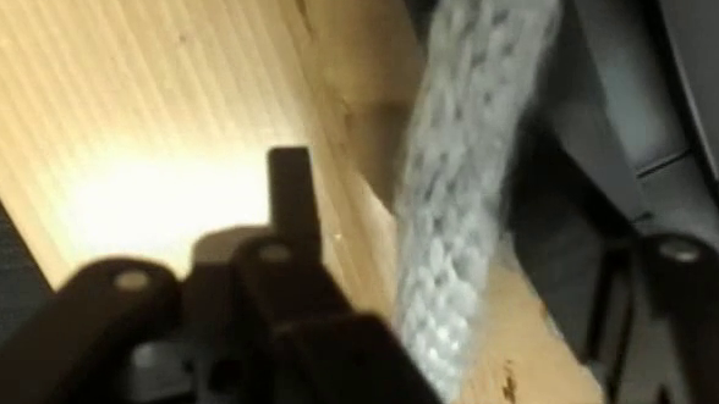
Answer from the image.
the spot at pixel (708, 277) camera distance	123 mm
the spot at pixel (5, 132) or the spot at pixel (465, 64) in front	The spot at pixel (465, 64)
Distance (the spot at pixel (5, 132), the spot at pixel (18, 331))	121 mm
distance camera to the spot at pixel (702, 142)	164 mm
